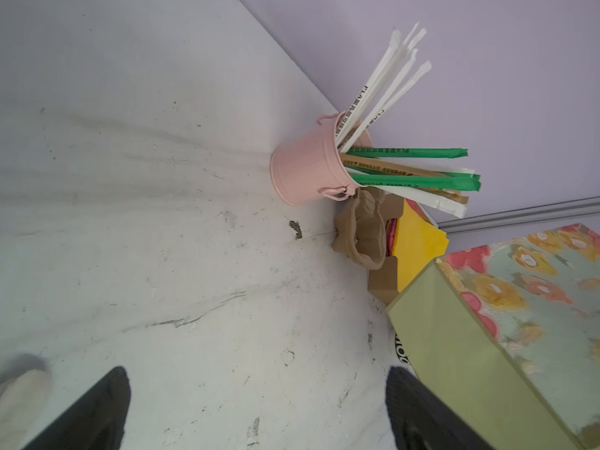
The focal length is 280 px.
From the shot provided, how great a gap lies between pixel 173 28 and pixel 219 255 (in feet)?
0.866

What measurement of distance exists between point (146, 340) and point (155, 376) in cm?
3.3

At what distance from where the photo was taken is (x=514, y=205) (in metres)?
0.830

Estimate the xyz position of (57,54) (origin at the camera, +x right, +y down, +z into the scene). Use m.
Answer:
(-0.221, -0.146, 0.226)

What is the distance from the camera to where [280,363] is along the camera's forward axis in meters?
0.366

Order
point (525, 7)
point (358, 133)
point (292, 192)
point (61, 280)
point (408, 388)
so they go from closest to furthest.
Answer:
point (408, 388) → point (61, 280) → point (358, 133) → point (292, 192) → point (525, 7)

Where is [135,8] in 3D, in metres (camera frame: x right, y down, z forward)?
(-0.185, -0.226, 0.290)

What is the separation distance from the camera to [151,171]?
27.7cm

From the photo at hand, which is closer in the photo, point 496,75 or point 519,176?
point 496,75

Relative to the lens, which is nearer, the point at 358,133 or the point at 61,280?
the point at 61,280

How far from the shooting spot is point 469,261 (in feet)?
1.057

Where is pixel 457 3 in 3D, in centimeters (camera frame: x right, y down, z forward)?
(21.8, -29.4, 43.0)

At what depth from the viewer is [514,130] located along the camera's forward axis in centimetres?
61.5

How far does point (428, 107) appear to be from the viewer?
0.588 meters

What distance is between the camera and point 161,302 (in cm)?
26.4

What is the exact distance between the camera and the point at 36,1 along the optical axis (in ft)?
0.723

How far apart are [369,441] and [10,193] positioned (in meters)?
0.574

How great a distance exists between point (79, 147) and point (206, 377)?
247mm

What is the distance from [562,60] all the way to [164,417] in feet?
2.306

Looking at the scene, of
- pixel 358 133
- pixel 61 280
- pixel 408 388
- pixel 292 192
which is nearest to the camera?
pixel 408 388

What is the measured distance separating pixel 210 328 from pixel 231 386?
2.64 inches

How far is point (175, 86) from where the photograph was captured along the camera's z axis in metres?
0.313

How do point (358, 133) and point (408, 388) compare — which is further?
point (358, 133)
